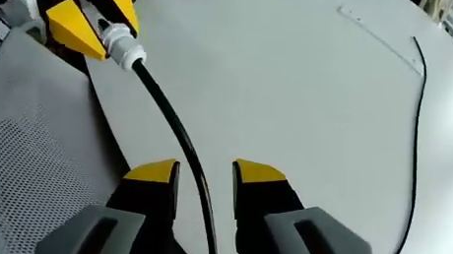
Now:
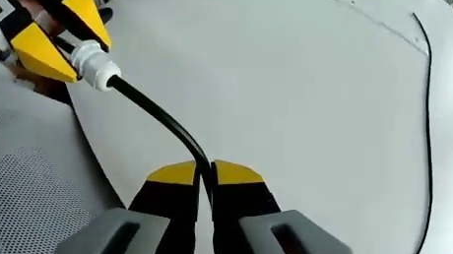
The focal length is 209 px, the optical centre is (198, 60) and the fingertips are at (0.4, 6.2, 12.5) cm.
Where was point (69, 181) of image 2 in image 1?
[80, 148]
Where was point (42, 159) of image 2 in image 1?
[54, 127]
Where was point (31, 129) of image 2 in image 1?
[46, 94]
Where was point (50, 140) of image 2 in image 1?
[65, 107]
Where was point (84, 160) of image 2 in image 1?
[96, 131]
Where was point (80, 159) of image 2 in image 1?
[92, 130]
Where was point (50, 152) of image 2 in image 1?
[63, 118]
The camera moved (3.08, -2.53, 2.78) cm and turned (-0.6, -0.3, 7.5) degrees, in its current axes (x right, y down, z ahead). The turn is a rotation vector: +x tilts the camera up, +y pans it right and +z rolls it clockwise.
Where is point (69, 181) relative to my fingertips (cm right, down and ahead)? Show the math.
Same point in image 1: (80, 148)
Lens distortion: too large to triangulate
Depth ≈ 20.1 cm
Right of the camera ≈ -17.1 cm
Down from the camera ≈ 16.0 cm
From the fingertips = (right, down, depth) - fingertips = (-17.1, 16.0, 20.1) - (0.4, 6.2, 12.5) = (-17.5, 9.8, 7.6) cm
Between the fingers? no
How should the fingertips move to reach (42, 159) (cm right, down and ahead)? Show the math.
Same point in image 1: (54, 127)
Lens distortion: too large to triangulate
Depth ≈ 19.2 cm
Right of the camera ≈ -20.4 cm
Down from the camera ≈ 13.0 cm
From the fingertips = (right, down, depth) - fingertips = (-20.4, 13.0, 19.2) - (0.4, 6.2, 12.5) = (-20.8, 6.8, 6.7) cm
Between the fingers? no
